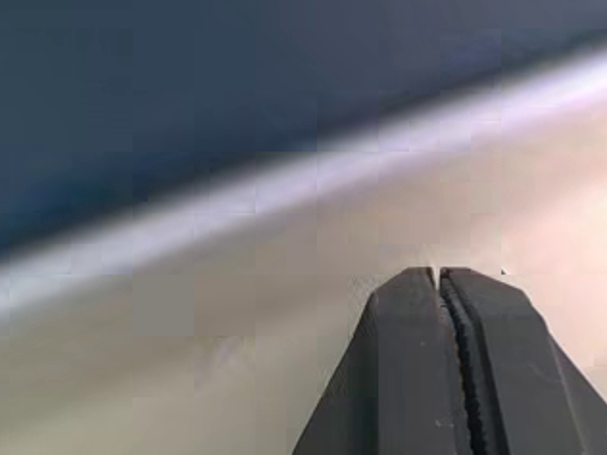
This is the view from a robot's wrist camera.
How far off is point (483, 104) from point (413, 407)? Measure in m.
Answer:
0.047 metres
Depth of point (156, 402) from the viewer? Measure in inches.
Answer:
3.6 inches
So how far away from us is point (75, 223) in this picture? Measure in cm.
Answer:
8.1 centimetres
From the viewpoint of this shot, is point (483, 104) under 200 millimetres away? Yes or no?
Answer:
Yes
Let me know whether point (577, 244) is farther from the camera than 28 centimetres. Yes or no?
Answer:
No
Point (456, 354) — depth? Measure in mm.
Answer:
75 millimetres
